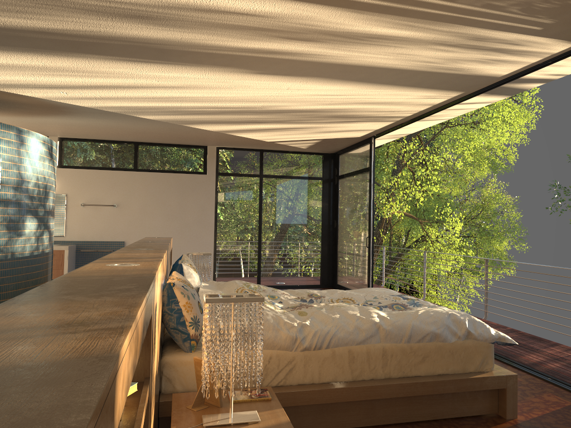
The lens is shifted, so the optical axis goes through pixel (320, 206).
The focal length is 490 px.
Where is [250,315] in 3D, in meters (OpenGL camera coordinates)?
(-0.29, -0.45, -2.03)

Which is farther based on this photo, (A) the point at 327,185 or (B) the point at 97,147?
(A) the point at 327,185

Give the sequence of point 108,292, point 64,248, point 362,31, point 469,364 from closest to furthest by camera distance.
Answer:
1. point 108,292
2. point 362,31
3. point 469,364
4. point 64,248

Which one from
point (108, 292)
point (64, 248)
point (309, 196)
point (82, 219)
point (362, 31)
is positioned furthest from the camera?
point (309, 196)

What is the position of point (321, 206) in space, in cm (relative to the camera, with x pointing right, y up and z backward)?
(3, 0, -908)

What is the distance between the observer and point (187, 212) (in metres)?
8.32

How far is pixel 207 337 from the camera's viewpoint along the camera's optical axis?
1.98 m

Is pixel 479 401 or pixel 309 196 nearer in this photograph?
pixel 479 401

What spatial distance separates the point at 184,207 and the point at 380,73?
5.56 meters

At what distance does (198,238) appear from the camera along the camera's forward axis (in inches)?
329

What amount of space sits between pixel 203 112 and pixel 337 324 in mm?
2176

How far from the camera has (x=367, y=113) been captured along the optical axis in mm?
5232

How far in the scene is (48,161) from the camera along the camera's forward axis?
340 centimetres

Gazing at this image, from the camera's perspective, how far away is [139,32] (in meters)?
2.23

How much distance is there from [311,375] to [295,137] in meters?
4.10

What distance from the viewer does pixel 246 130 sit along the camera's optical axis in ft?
17.4

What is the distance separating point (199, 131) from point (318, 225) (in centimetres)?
415

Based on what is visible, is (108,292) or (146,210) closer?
(108,292)

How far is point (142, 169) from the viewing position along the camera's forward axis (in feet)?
27.0

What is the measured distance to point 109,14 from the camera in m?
2.00

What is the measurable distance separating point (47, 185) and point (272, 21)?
6.94ft

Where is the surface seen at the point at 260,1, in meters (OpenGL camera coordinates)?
(-0.25, 0.86, -2.06)

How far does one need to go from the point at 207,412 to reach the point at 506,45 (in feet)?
9.30
